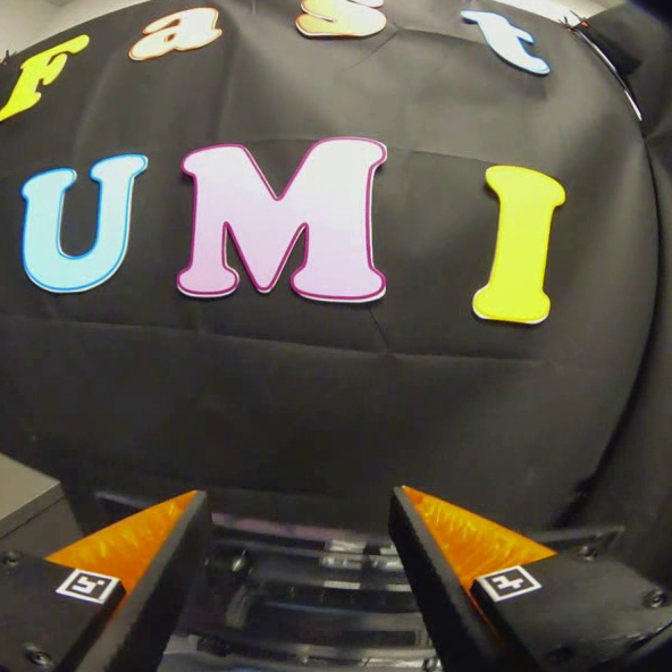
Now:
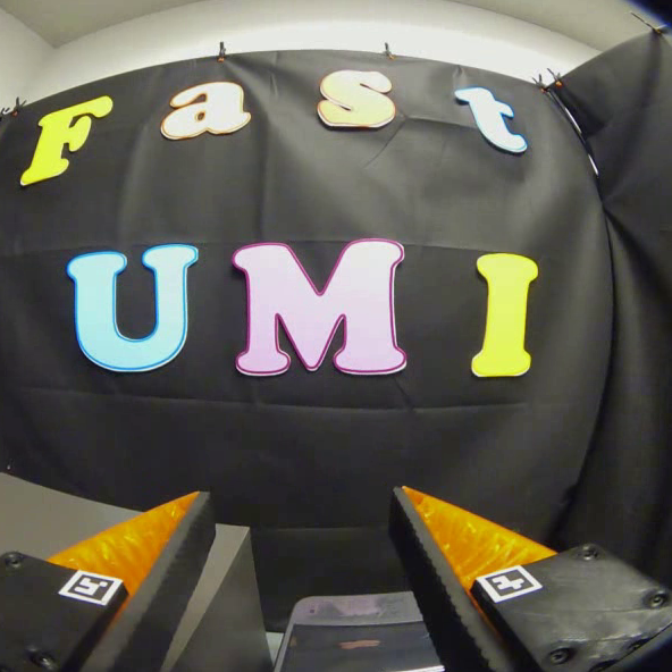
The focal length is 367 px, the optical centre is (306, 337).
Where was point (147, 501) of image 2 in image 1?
[87, 447]
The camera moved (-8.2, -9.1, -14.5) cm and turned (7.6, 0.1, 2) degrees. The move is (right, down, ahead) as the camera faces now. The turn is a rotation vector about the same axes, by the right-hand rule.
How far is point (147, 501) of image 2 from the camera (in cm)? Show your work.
Match in image 1: (87, 447)
Lens distortion: too large to triangulate
Depth by eye ≈ 81.5 cm
